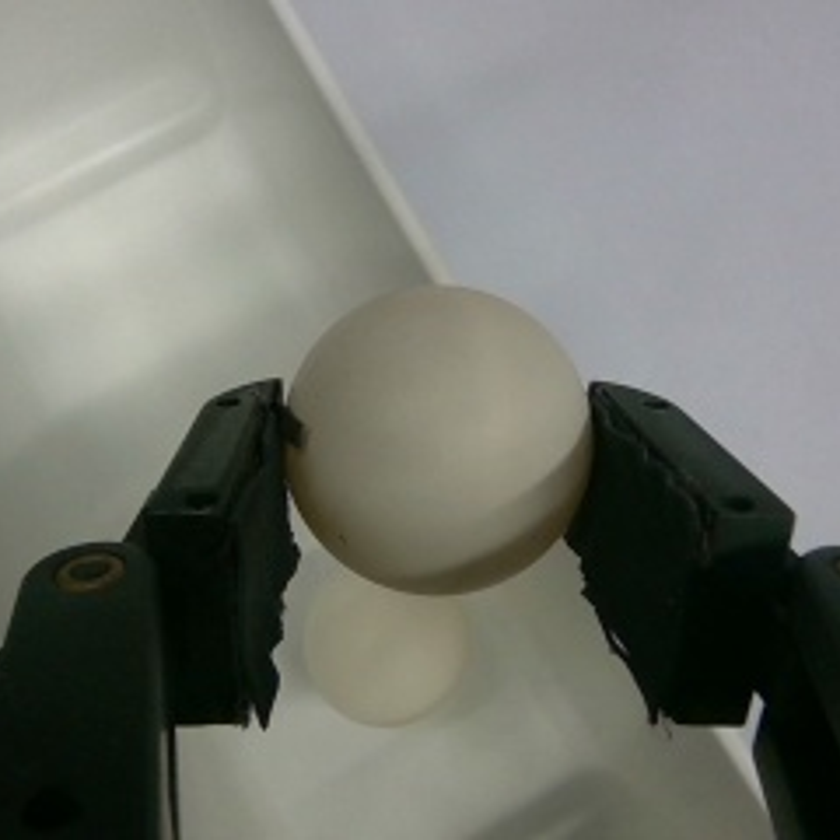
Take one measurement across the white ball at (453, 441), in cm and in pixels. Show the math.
Physical size ≈ 3.7 cm
Opposite edges: (299, 441), (589, 441)
Apparent size = 589 - 299 = 290 px
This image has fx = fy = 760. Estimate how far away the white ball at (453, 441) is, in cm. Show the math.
Distance from the camera = focal length × physical size / apparent size = 760 × 3.7 / 290 = 9.7 cm
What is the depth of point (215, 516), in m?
0.074
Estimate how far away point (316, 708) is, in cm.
20.5
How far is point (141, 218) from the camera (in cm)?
22.7
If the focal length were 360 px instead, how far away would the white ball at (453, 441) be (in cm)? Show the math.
Distance from the camera = focal length × physical size / apparent size = 360 × 3.7 / 290 = 4.6 cm
